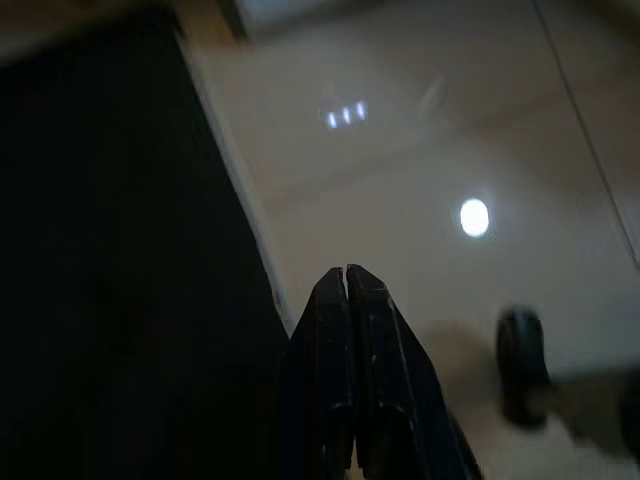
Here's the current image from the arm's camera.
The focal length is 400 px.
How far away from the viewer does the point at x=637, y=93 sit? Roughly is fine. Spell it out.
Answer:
eighty-one centimetres
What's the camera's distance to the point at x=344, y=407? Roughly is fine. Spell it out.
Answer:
seven centimetres
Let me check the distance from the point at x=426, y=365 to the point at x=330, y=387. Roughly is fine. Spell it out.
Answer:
two centimetres
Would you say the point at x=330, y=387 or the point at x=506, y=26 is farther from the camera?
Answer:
the point at x=506, y=26
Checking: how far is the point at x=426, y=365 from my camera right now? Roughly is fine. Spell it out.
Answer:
seven centimetres
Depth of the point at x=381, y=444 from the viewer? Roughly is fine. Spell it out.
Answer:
seven centimetres
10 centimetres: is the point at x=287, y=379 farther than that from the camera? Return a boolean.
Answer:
false
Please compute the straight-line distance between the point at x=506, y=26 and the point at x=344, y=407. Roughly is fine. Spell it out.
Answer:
one hundred centimetres
